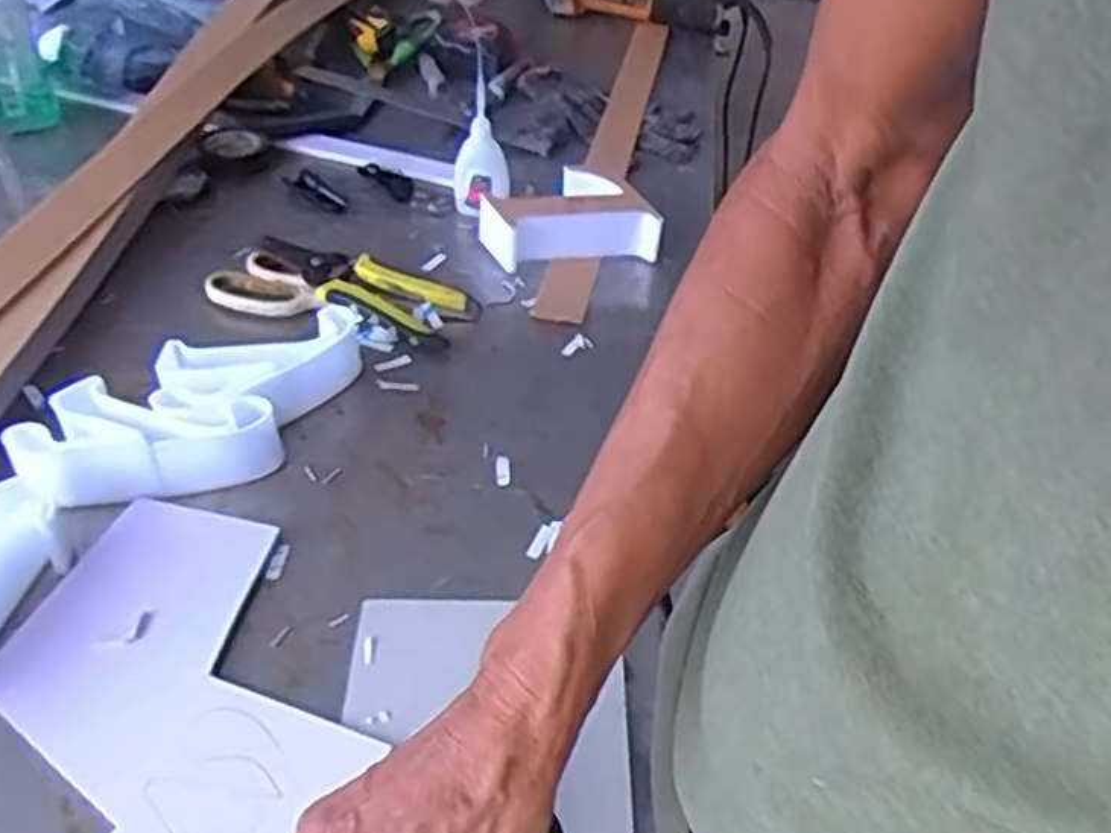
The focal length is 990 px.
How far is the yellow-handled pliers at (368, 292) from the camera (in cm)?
72.4
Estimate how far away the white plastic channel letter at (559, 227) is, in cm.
80.7
